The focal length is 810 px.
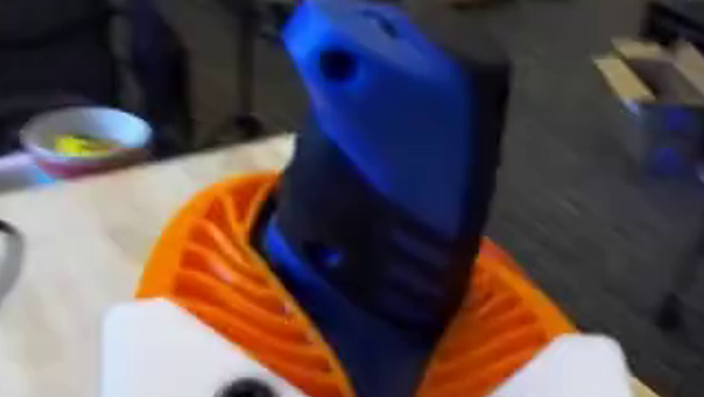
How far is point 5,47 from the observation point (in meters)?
1.886

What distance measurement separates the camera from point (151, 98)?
2.472m

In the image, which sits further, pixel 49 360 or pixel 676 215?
pixel 676 215

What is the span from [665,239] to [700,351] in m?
0.576

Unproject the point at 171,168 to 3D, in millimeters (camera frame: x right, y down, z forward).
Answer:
(-229, -38, 1034)

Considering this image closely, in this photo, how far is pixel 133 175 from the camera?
3.313 feet

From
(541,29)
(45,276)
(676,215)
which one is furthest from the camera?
(541,29)

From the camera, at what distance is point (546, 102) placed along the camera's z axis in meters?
3.648

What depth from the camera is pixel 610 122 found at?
3517mm

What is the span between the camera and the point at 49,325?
30.10 inches

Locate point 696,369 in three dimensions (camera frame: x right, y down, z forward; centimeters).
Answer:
(94.5, 47.0, 218.2)

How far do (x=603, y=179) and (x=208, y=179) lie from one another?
235.4 centimetres

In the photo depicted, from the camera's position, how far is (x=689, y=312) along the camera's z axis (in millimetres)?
2404

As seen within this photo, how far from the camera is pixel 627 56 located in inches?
130.33

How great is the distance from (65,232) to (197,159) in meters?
0.215

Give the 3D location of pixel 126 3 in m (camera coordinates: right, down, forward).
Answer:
(-0.641, -0.559, 2.334)

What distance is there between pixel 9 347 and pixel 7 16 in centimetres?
134.0

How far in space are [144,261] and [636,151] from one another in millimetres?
2667

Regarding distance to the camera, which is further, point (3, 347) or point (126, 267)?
point (126, 267)

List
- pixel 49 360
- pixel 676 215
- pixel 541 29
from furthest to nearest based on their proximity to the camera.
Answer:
1. pixel 541 29
2. pixel 676 215
3. pixel 49 360

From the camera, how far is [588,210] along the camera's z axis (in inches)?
112.92

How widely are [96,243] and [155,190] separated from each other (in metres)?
0.122

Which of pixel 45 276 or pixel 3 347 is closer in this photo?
pixel 3 347
